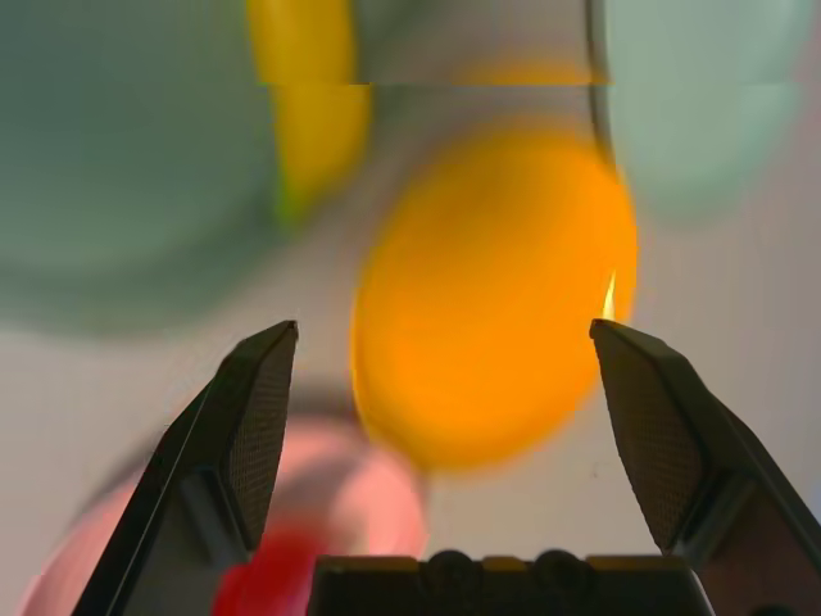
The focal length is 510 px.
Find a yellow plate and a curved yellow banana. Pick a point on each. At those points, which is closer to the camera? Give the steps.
Yellow plate: at (506, 249), depth ~ 26.8 cm
Curved yellow banana: at (303, 39), depth ~ 19.5 cm
Depths: 19.5 < 26.8
Closer: curved yellow banana
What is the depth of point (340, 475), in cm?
26.3
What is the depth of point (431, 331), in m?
0.264
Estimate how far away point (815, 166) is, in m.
0.400
